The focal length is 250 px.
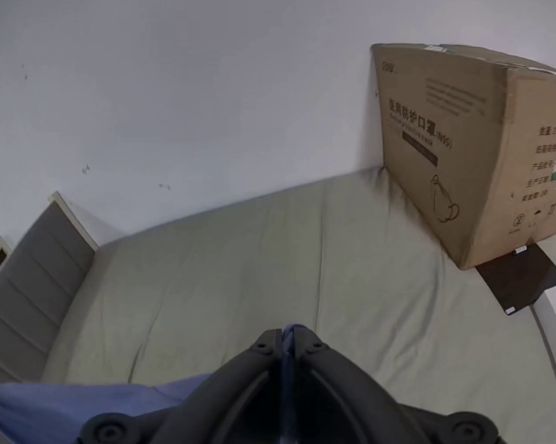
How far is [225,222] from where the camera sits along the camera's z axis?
0.96m

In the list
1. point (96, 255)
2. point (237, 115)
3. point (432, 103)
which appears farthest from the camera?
point (96, 255)

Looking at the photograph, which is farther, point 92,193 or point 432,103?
point 92,193

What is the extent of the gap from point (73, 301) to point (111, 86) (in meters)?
0.92

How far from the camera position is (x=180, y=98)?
2.577ft

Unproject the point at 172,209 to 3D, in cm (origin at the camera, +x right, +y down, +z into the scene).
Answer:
(-47.8, -5.8, 106.8)

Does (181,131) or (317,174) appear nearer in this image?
(181,131)

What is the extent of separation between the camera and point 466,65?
32.5 centimetres

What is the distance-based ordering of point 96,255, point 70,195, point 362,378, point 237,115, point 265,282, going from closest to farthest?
point 362,378
point 265,282
point 237,115
point 70,195
point 96,255

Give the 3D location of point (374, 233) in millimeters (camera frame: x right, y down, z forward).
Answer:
(288, 34, 707)

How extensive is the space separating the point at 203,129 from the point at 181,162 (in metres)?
0.17

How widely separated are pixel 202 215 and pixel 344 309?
2.408 ft

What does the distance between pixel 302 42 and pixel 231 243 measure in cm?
72.9

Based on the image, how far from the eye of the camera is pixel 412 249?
24.50 inches

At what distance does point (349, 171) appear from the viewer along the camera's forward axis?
1.01 metres

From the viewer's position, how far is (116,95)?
2.422 feet

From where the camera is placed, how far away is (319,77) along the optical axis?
77.6 centimetres

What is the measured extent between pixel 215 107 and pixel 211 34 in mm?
264

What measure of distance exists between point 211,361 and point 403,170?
83.4cm

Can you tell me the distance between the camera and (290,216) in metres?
0.87

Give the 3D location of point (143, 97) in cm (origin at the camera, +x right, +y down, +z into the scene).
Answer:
(-49.4, -45.9, 76.3)

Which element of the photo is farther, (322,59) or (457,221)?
(322,59)

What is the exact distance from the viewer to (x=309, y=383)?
7.3cm
